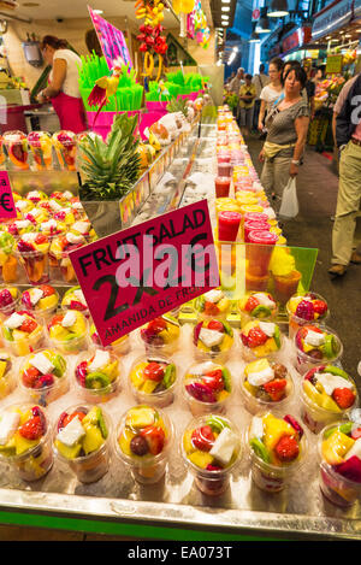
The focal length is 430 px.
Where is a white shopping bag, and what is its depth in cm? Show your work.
Location: (289, 200)
Opposite edges: (288, 217), (293, 177)
Apparent span = √((293 − 288)² + (217 − 177)²) = 40 px
True span ≈ 31.5 cm
Distance = focal length × true span ÷ apparent span = 430 × 31.5 ÷ 40 = 338.6 cm
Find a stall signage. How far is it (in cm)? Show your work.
Location: (147, 270)
Opposite edges: (88, 306), (211, 230)
Apparent span = √((211 − 88)² + (306 − 230)²) = 145 px
True span ≈ 32.1 cm
Distance = focal length × true span ÷ apparent span = 430 × 32.1 ÷ 145 = 95.2 cm
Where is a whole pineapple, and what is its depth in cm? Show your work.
Location: (110, 162)
Opposite edges: (95, 199), (128, 117)
Apparent span = √((128 − 95)² + (199 − 117)²) = 88 px
True span ≈ 23.9 cm
Distance = focal length × true span ÷ apparent span = 430 × 23.9 ÷ 88 = 116.8 cm
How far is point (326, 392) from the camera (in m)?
0.927
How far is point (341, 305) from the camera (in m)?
2.572
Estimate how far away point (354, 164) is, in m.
2.518
